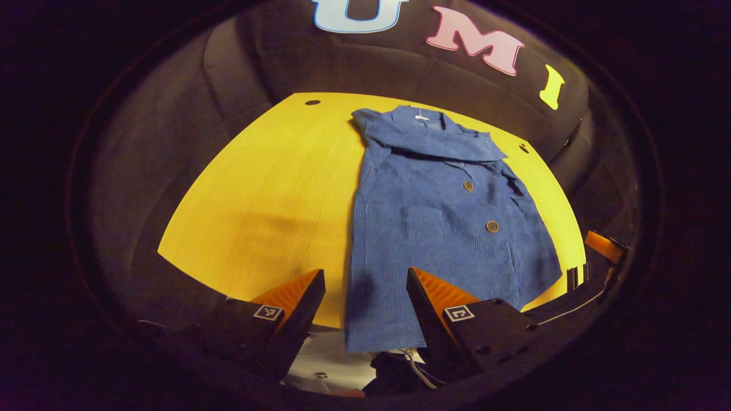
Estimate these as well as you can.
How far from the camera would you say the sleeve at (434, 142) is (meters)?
0.337 m
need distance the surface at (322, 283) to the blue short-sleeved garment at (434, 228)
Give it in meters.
0.170 m
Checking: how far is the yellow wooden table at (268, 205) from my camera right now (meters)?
0.259 m
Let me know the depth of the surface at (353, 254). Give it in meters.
0.213 m
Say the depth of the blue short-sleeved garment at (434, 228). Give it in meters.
0.240 m
